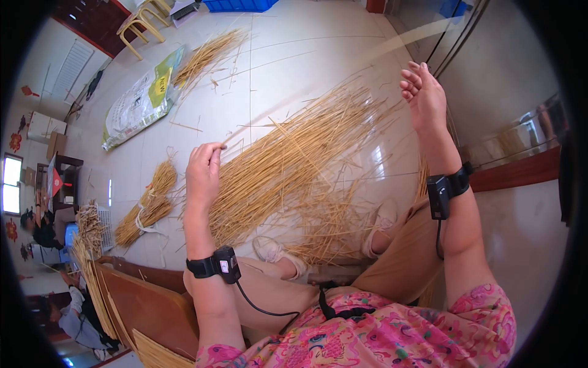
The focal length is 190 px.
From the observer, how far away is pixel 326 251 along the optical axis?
680 mm

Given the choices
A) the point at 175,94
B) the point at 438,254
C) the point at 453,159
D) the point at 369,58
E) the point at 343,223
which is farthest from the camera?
the point at 175,94

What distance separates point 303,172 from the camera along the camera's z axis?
0.727 m

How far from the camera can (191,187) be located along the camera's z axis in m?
0.294

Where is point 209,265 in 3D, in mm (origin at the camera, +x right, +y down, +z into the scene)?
(-140, 156, 294)

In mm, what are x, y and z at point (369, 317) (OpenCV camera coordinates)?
(137, 230, 229)

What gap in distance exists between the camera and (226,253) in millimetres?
291

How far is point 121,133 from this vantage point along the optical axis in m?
0.894

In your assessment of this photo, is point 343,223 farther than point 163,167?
No

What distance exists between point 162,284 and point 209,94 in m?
1.061

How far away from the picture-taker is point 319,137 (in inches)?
28.38

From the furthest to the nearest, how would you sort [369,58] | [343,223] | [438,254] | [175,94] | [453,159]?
[175,94], [369,58], [343,223], [438,254], [453,159]

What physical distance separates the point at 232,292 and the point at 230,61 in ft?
3.565

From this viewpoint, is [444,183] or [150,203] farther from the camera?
[150,203]

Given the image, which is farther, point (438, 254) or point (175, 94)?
point (175, 94)

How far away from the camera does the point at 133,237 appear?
0.799 meters

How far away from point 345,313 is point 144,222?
1.007 m

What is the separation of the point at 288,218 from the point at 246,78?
2.338 feet

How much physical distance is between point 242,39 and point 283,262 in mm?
1176

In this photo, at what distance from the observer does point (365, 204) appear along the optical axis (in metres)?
0.694

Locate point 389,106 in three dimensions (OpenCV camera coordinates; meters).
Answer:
(0.462, -0.328, 0.719)

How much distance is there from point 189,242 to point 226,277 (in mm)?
91

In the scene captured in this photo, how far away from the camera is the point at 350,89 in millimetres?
749
